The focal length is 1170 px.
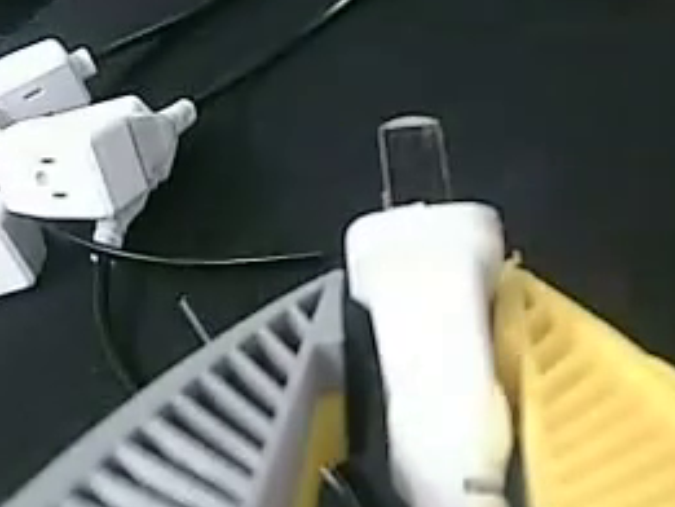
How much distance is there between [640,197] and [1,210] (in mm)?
209

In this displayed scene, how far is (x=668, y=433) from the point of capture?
0.102 metres

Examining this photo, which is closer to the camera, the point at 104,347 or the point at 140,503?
the point at 140,503

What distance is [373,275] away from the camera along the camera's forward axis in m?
0.127

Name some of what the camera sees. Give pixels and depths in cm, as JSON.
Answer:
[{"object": "white two-prong plug", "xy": [435, 378], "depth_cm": 12.0}]

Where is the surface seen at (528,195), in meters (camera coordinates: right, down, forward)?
(0.057, -0.017, 0.350)

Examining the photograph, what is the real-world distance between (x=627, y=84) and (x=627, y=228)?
5.6 centimetres

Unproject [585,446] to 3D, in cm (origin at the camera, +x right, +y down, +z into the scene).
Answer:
(2.2, 1.7, 10.5)

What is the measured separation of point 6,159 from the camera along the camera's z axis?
39.3 cm

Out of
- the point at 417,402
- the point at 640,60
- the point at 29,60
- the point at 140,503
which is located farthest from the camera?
the point at 29,60

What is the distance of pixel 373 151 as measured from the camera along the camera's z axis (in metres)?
0.389

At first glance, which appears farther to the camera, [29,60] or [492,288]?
[29,60]

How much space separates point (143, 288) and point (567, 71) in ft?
0.510

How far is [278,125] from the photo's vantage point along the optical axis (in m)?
0.416

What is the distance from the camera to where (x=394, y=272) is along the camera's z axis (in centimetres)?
12.6

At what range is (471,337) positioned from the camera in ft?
0.399

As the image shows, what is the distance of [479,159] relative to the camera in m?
0.366

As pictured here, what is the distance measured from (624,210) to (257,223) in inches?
4.86
